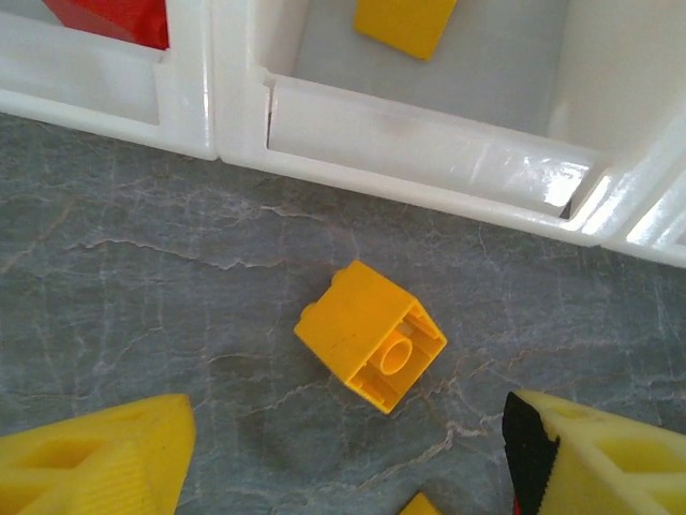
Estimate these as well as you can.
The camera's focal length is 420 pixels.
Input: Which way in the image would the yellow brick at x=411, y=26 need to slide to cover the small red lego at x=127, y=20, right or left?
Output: left
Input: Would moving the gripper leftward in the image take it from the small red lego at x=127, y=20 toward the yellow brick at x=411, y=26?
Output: no
